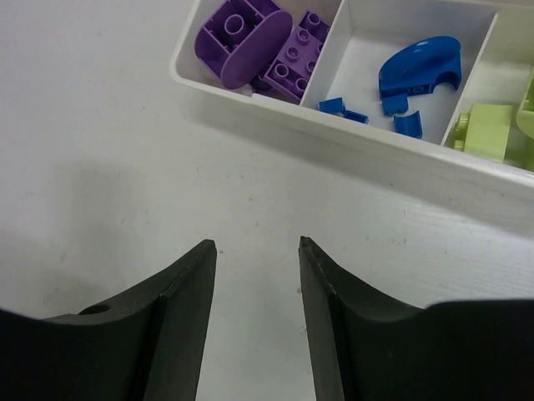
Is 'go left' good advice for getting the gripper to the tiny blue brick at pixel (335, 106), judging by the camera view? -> no
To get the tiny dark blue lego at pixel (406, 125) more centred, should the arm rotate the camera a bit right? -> yes
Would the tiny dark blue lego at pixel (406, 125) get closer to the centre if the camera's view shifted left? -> no
